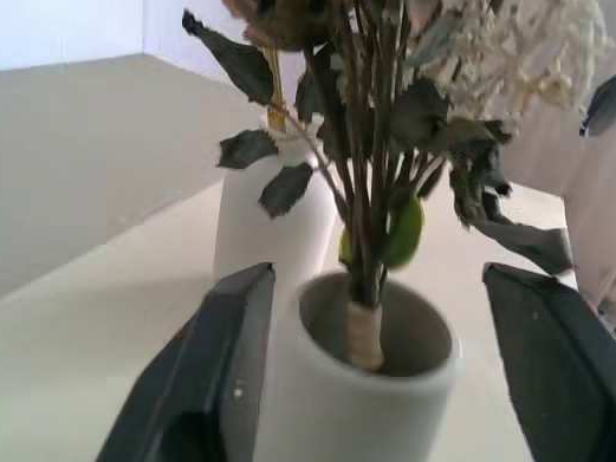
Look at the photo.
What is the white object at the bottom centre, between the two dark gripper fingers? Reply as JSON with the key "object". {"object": "vase"}
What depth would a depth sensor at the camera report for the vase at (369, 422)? 13.3 centimeters
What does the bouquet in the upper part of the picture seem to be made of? It seems to be made of dried flowers, leaves and stems, or a good imitation of them.
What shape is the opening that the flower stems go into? Round, like a circle
